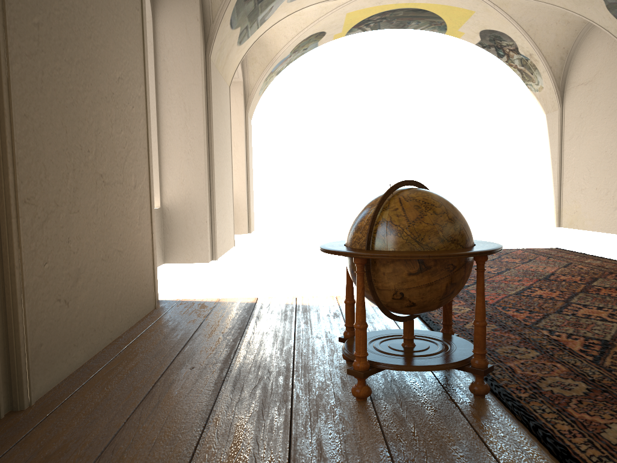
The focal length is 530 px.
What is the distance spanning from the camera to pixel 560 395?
3460 millimetres

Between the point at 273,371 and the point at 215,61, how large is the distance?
9084 mm

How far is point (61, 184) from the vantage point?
13.3ft

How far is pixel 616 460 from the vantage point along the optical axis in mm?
2612

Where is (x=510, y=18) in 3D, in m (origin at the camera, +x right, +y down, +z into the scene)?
(6.47, -7.15, 17.11)

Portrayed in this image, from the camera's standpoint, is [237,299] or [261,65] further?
[261,65]

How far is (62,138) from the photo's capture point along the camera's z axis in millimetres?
4078

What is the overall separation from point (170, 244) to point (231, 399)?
7674 millimetres

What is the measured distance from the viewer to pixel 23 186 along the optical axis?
11.5 ft

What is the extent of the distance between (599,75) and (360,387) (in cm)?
1682

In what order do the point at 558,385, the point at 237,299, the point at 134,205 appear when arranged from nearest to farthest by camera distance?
the point at 558,385, the point at 134,205, the point at 237,299

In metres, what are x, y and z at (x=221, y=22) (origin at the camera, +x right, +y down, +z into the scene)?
(-1.75, -4.43, 10.76)

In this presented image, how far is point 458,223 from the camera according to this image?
11.6ft

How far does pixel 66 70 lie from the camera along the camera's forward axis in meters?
4.18

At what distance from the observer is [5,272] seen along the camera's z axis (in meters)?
3.36

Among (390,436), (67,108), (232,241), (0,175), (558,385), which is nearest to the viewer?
(390,436)

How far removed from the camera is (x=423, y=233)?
134 inches

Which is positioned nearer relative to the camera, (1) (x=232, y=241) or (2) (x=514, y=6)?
(1) (x=232, y=241)

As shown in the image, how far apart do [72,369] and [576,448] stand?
353cm

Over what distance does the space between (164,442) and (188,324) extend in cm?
277

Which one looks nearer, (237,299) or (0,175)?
(0,175)

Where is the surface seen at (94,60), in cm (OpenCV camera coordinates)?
(-190, -162, 476)

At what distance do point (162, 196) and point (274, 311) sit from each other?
5.48m
